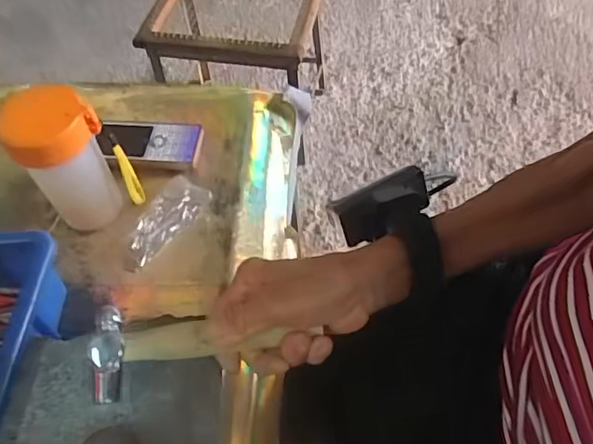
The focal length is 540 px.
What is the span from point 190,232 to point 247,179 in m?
0.083

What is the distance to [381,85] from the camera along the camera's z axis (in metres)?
1.377

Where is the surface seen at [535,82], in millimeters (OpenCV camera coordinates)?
(579, -338, 1337)

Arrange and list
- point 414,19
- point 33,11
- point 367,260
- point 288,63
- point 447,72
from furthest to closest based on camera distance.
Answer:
point 33,11
point 414,19
point 447,72
point 288,63
point 367,260

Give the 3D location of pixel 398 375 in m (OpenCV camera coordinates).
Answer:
(0.094, 0.144, 0.504)

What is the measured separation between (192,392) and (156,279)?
0.446 feet

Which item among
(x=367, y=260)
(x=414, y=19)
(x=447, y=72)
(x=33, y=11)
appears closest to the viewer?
(x=367, y=260)

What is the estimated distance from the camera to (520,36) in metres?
1.443

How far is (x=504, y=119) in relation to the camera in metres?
1.280

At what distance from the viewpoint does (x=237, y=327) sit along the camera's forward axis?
13.06 inches

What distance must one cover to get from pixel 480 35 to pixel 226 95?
1.088m

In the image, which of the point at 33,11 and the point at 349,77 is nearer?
the point at 349,77

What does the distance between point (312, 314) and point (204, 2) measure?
1529mm

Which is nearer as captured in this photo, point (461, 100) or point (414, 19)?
point (461, 100)

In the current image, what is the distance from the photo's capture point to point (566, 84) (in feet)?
4.344

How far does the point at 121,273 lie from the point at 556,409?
0.360m

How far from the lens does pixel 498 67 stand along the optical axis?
4.506ft

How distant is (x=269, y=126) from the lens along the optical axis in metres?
0.590

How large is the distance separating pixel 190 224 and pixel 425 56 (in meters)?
1.106

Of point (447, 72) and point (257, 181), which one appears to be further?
point (447, 72)

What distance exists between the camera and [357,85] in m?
1.388

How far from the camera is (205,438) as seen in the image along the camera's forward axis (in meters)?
0.352

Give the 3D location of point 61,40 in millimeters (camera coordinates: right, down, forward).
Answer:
(-813, -626, 1823)
